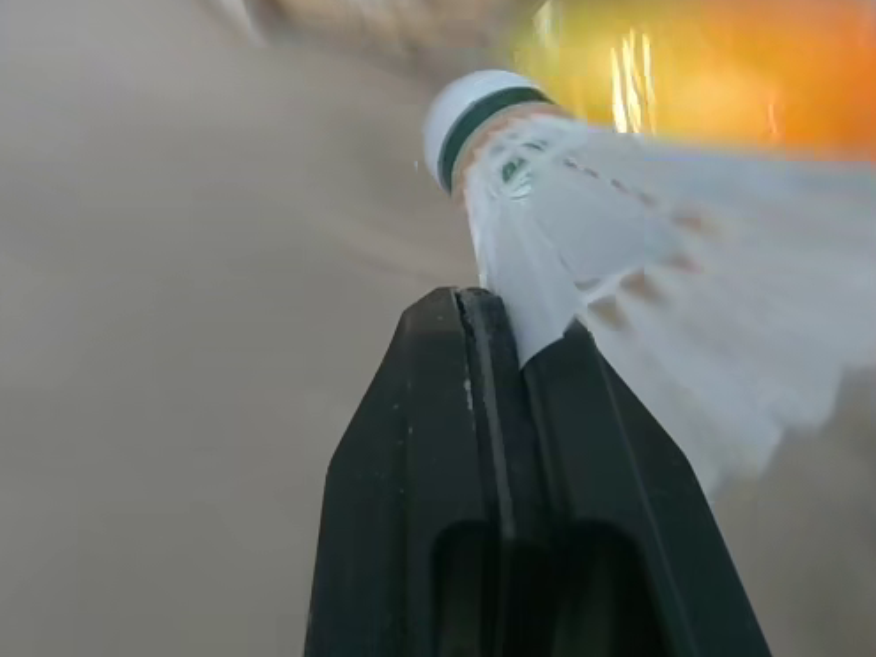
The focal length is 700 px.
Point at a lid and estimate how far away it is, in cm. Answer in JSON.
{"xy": [475, 96], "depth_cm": 12.3}
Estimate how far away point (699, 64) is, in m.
0.15
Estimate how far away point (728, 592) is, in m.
0.06
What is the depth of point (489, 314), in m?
0.08
